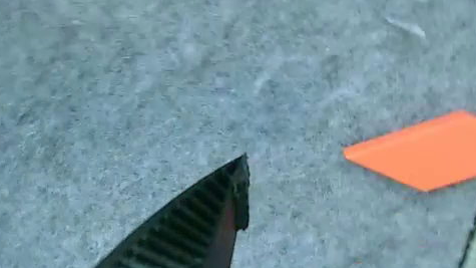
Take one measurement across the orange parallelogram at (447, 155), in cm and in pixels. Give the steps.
Physical size ≈ 2.6 cm
Opposite edges: (436, 118), (456, 183)
Apparent size = √((456 - 436)² + (183 - 118)²) = 68 px
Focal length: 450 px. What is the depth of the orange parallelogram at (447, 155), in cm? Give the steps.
Distance from the camera = focal length × physical size / apparent size = 450 × 2.6 / 68 = 17.2 cm
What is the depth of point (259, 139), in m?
0.185
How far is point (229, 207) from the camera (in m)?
0.114
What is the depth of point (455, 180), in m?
0.173
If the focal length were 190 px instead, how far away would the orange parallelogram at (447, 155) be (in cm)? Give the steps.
Distance from the camera = focal length × physical size / apparent size = 190 × 2.6 / 68 = 7.3 cm
